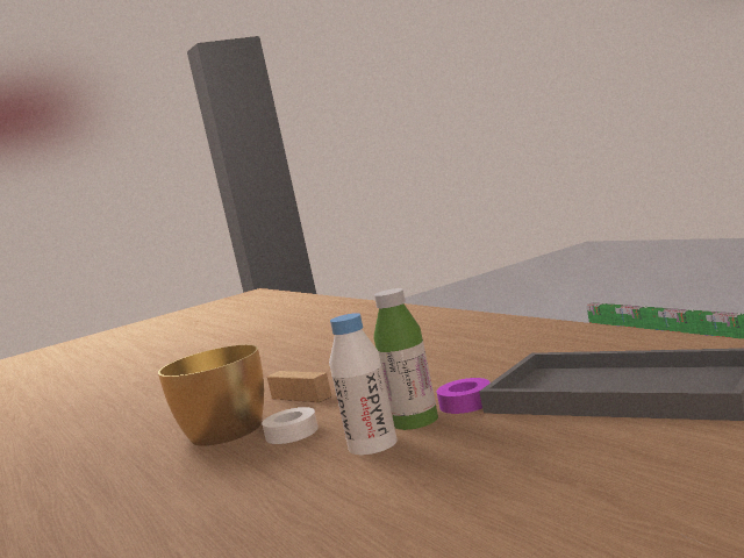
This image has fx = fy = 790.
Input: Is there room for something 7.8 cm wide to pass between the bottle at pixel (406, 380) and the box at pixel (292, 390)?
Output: yes
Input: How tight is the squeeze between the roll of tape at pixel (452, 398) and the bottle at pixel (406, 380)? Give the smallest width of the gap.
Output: about 0.8 cm
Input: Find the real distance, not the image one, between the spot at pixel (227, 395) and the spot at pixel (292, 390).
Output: about 13.8 cm
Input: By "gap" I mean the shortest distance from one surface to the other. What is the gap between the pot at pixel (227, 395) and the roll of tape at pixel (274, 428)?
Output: about 2.2 cm
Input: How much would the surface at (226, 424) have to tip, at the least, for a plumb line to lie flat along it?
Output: about 17°
